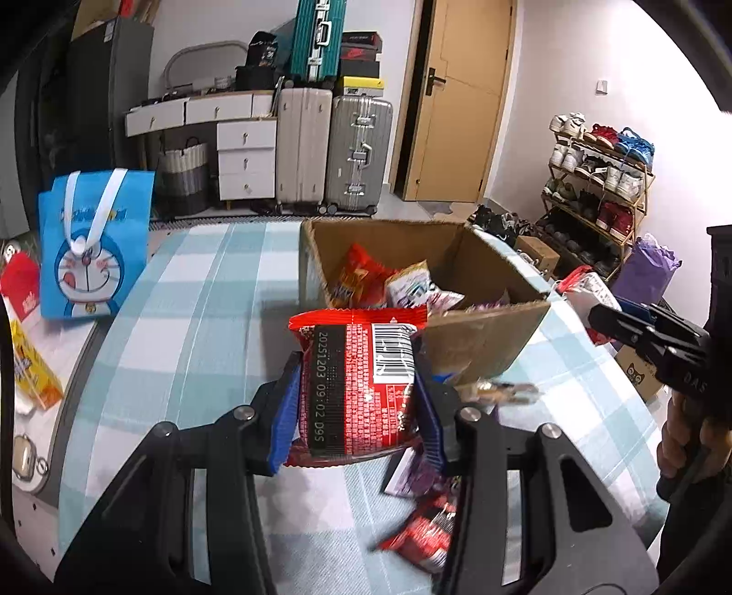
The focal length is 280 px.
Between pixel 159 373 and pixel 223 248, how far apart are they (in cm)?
24.5

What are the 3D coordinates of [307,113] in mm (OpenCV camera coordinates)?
(-271, -957, 1326)

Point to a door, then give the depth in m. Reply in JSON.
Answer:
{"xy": [462, 100], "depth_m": 1.747}

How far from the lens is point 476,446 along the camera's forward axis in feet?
0.19

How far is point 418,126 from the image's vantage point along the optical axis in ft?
5.82

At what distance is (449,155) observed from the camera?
2.02 metres

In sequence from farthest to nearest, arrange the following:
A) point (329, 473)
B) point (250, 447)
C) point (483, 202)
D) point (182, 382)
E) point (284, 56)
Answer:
point (483, 202) → point (284, 56) → point (182, 382) → point (329, 473) → point (250, 447)

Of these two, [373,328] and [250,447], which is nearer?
[250,447]

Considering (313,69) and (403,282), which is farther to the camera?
(313,69)

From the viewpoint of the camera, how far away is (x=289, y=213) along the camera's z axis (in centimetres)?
165.8

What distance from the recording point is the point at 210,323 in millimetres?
285

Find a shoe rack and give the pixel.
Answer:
(591, 186)

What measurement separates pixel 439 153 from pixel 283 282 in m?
2.06

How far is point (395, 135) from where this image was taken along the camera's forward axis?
6.470 ft

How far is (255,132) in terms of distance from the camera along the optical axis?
134.1 cm

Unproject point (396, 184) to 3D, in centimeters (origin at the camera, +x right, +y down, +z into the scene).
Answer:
(33.0, -84.8, 220.6)

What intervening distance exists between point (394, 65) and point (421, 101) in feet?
1.20

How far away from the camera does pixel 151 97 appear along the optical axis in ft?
4.20

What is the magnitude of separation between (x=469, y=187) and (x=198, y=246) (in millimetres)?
2435
